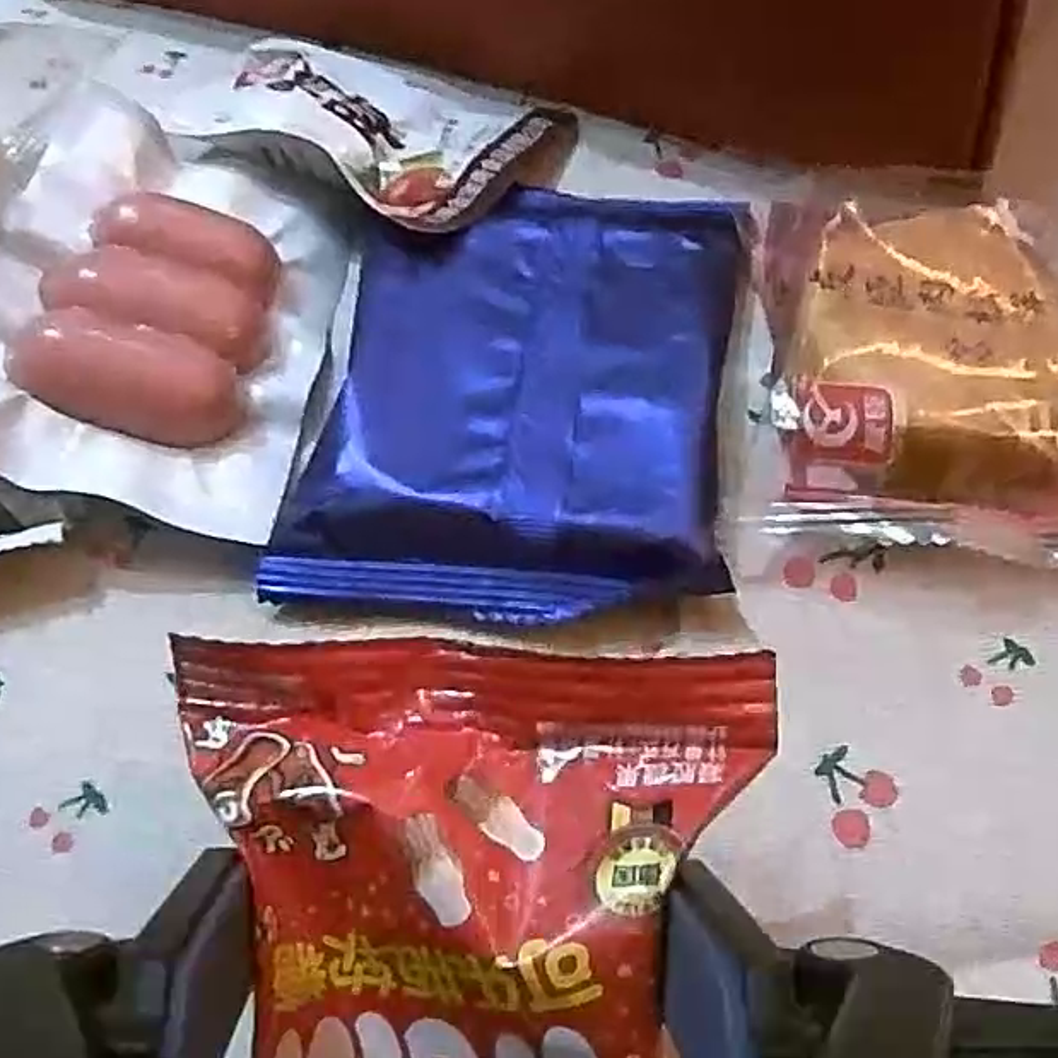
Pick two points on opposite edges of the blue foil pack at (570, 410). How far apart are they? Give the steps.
Actual size ≈ 6.7 cm
Edge pixels: (339, 390), (717, 423)
Apparent size = √((717 − 339)² + (423 − 390)²) = 379 px
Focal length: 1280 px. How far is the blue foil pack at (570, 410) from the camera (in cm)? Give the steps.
Depth = focal length × actual size / apparent size = 1280 × 6.7 / 379 = 22.6 cm
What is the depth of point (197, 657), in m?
0.15
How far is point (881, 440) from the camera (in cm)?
20.1
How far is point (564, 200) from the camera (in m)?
0.26
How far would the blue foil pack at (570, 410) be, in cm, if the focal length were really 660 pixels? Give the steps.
Depth = focal length × actual size / apparent size = 660 × 6.7 / 379 = 11.7 cm
